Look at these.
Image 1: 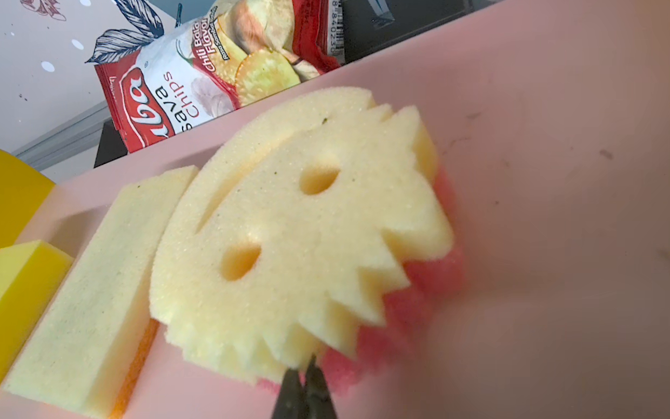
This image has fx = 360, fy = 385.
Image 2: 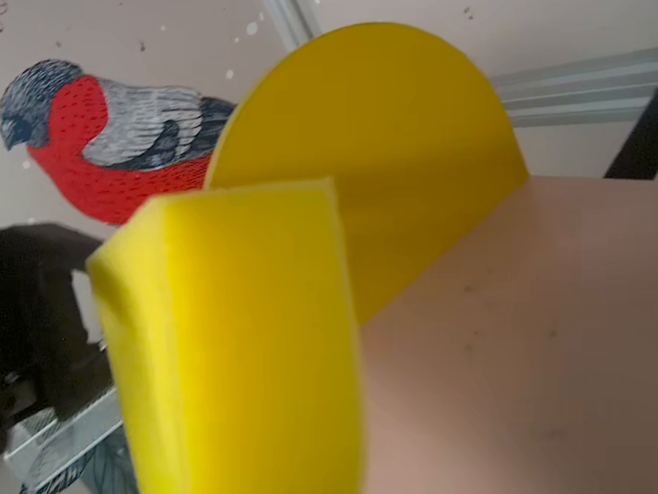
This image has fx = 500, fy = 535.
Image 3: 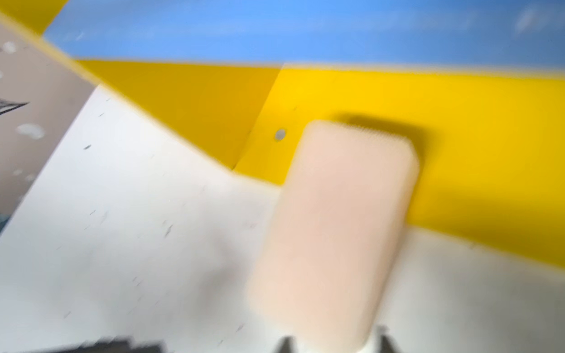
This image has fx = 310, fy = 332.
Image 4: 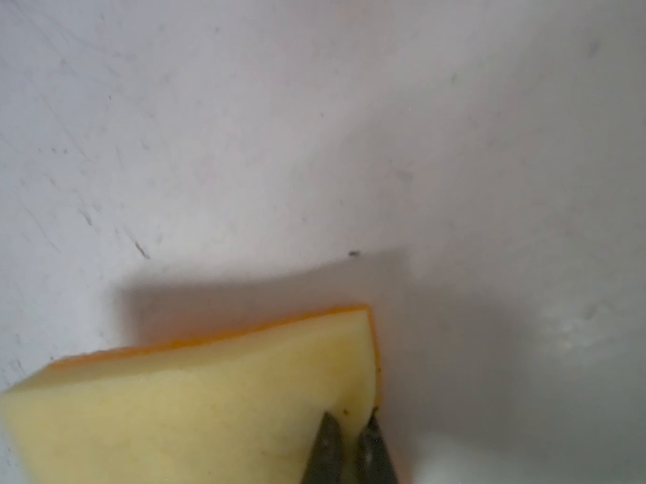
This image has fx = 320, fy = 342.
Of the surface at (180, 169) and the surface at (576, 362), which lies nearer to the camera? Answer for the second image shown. surface at (576, 362)
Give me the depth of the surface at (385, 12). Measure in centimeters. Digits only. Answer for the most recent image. 8.4
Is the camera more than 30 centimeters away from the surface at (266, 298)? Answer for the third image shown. No
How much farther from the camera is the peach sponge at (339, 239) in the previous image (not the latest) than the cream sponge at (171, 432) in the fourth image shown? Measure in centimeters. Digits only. 6.3
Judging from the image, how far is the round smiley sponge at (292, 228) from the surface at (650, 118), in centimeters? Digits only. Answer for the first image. 11.6
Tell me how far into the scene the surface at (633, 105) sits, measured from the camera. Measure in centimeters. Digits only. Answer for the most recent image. 6.5
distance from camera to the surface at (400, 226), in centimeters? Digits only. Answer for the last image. 8.9
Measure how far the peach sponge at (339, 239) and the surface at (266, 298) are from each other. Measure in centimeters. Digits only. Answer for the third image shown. 5.7
